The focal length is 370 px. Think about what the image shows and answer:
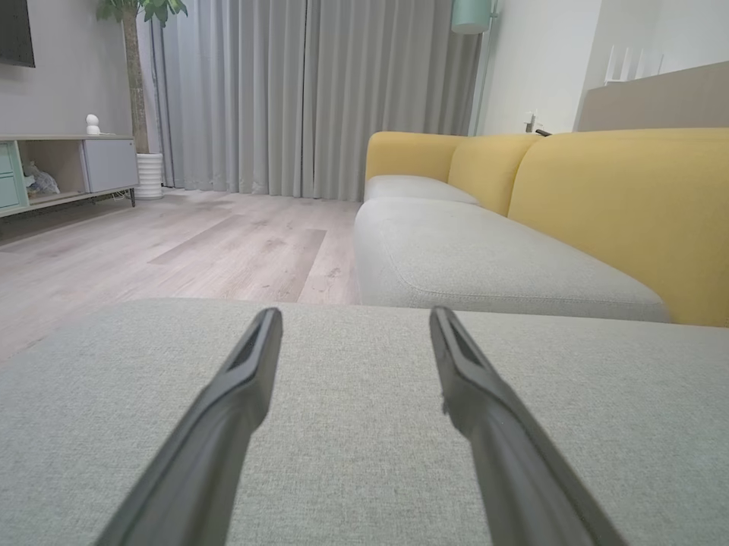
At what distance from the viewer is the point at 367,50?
11.044ft

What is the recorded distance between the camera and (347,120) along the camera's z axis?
11.650ft

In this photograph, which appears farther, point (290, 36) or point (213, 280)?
point (290, 36)

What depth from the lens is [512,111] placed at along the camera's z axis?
253.6 cm

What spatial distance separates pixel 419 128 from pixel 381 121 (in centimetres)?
36.5

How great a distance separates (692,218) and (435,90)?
3.146 m

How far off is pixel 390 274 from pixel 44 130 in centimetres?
264.4

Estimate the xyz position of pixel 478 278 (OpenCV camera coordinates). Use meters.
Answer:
(0.211, 0.011, 0.697)

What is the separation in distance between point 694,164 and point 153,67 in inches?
160.65

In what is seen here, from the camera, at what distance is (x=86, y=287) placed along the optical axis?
1321mm

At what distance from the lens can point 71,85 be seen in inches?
94.24

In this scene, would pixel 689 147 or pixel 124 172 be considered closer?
pixel 689 147

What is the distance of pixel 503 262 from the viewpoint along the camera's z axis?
0.765 metres

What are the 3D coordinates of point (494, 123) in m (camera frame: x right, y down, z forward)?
(0.991, -1.138, 2.883)

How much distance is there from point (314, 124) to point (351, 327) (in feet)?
11.531

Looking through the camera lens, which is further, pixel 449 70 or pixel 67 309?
pixel 449 70

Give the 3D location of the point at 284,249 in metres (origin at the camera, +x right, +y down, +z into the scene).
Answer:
(-0.433, -0.129, 1.997)

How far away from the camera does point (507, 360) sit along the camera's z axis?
13.99 inches

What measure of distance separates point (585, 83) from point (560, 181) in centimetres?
78.3

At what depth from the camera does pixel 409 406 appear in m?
0.281

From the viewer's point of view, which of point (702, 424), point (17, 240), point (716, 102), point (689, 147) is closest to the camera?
point (702, 424)

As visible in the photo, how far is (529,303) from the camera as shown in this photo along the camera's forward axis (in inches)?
26.21

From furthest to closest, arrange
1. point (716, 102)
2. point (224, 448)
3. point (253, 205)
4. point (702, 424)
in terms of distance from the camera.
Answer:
point (253, 205) > point (716, 102) > point (702, 424) > point (224, 448)
